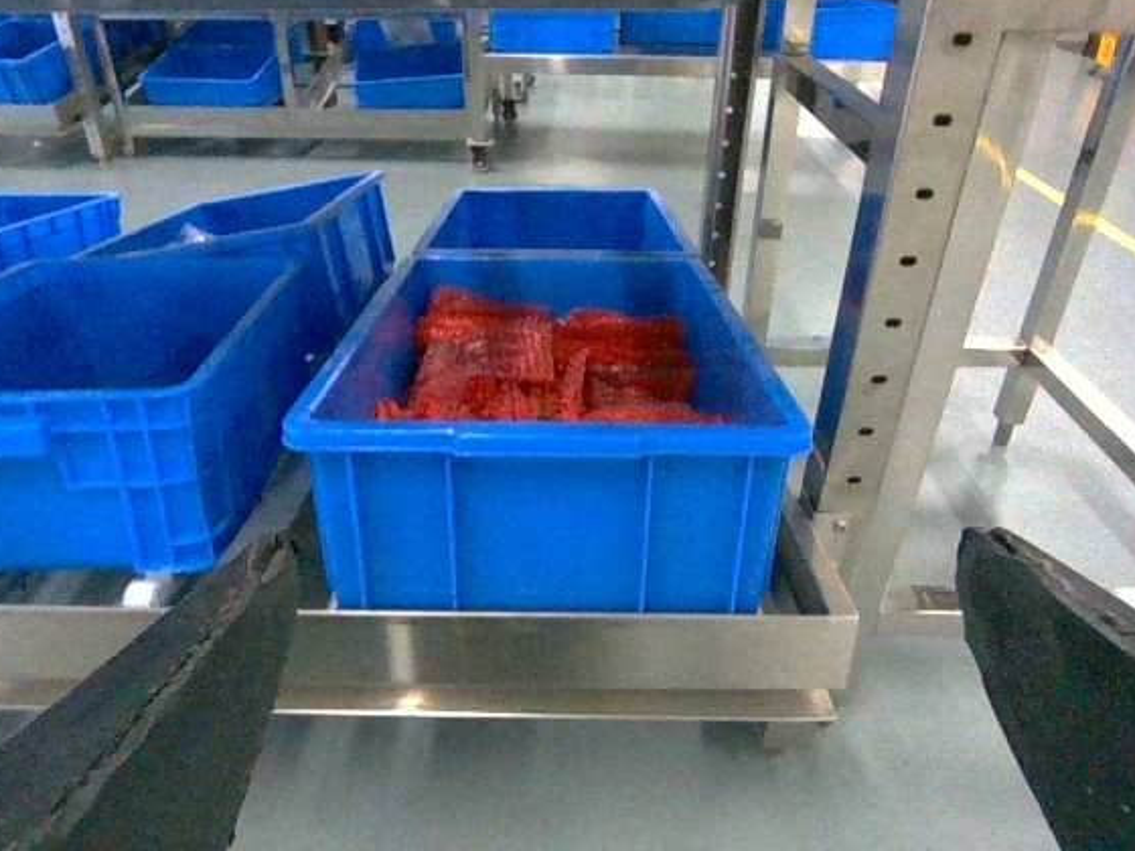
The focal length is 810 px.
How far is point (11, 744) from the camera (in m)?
0.066
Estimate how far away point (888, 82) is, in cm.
55.3
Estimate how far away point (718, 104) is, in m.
1.176
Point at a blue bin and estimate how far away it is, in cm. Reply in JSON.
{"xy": [629, 221], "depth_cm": 145.1}
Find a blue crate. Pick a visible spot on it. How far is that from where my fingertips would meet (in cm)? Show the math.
Where the fingertips would meet: at (621, 563), depth: about 10.1 cm
Blue crate: at (444, 515), depth: about 57.1 cm
Ahead = object depth - fingertip depth = 57.1 - 10.1 = 47.0 cm
Right of the fingertips: about -8.3 cm
Down from the fingertips: about 7.3 cm
Straight-line distance = sqrt(ahead^2 + right^2 + down^2) = sqrt(47.0^2 + (-8.3)^2 + 7.3^2) = 48.3 cm
